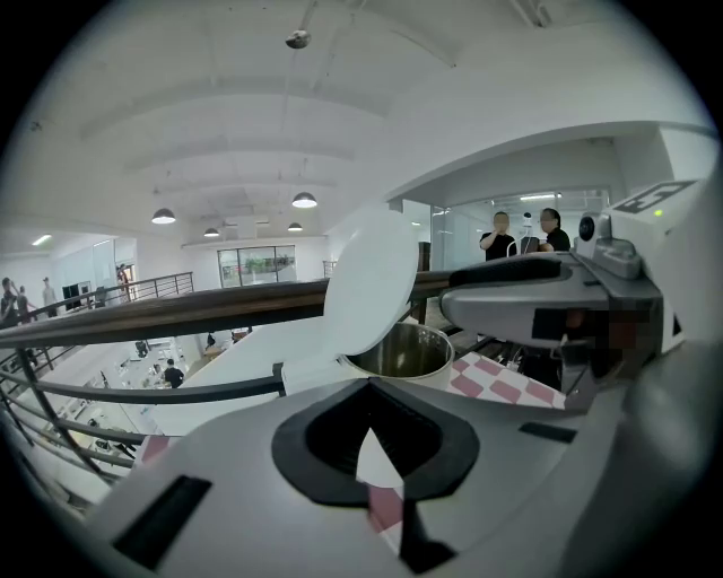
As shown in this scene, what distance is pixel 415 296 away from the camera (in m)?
0.466

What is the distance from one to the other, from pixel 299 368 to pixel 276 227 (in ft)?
20.896

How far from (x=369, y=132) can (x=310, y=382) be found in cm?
387.3

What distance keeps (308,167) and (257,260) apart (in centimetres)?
351.9

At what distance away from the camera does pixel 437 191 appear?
104.37 inches

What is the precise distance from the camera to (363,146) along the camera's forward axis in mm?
2894

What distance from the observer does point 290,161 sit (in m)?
3.077

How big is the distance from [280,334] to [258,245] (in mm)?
4793

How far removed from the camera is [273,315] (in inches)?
12.36

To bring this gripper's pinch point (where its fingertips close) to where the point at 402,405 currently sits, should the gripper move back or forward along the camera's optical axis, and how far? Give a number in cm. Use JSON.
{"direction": "back", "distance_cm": 3.9}

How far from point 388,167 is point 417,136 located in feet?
2.564

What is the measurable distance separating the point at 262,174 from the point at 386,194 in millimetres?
3068

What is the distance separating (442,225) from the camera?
389.7 cm

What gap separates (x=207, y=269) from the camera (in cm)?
467.7

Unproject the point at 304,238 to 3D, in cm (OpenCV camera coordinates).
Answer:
(-209.1, -188.4, 576.6)

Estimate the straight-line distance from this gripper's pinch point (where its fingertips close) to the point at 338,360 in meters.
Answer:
0.053

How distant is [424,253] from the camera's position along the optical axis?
2.252 meters

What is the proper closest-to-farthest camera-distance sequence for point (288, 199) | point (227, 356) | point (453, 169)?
point (227, 356), point (453, 169), point (288, 199)

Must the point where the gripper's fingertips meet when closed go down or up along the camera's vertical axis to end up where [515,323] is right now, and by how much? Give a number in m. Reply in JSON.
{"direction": "up", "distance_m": 0.036}

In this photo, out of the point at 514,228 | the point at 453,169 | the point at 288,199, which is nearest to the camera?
the point at 453,169

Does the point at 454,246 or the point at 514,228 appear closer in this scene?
the point at 514,228

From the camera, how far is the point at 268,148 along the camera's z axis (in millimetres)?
2514

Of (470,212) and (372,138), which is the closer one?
(372,138)

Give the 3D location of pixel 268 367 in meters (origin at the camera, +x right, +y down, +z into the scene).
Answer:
(-1.079, 0.867, 1.706)

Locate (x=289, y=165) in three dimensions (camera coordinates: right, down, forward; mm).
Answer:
(-1672, -2884, 3199)

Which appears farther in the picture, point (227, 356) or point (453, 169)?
point (453, 169)

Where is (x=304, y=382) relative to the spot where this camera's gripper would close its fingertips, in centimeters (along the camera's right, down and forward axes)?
(-5.9, 2.5, 2.4)
